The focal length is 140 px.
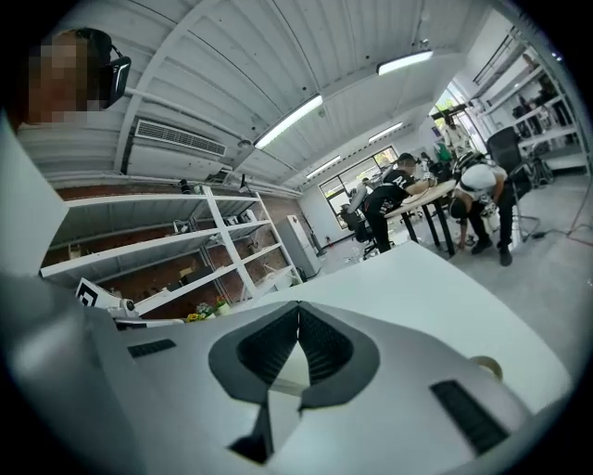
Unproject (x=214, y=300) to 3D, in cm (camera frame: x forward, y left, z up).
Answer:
(157.7, 108.2, -86.5)

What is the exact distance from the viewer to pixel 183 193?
1.265m

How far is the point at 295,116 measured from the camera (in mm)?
1632

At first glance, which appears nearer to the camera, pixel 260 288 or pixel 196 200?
pixel 196 200

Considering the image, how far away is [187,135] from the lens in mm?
1257

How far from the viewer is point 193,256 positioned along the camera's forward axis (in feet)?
5.293

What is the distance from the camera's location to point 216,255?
193.5 cm

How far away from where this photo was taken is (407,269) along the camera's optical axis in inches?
12.73

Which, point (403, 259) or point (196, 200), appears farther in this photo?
point (196, 200)

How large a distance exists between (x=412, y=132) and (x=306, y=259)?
566.6cm

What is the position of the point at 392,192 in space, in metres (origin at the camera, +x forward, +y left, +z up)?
(1.354, -1.061, 0.463)

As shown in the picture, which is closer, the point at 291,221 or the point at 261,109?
the point at 261,109

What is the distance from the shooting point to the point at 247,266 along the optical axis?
2.391m

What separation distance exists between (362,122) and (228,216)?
3.999 meters

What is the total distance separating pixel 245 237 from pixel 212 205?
1.213 m

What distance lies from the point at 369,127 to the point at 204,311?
193.24 inches

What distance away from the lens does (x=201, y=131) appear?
4.956ft

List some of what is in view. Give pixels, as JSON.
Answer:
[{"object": "small round ring", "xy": [490, 365]}]
